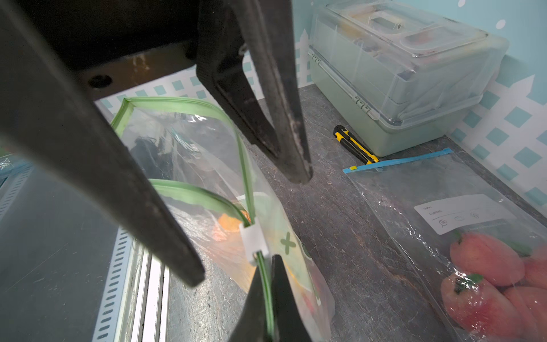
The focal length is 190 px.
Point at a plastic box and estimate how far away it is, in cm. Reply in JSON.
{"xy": [403, 62], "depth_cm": 34.0}
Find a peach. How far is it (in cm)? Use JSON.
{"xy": [479, 254], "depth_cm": 28.8}
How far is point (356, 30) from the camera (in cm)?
43.4
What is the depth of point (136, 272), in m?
0.385
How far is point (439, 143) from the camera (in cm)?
48.2
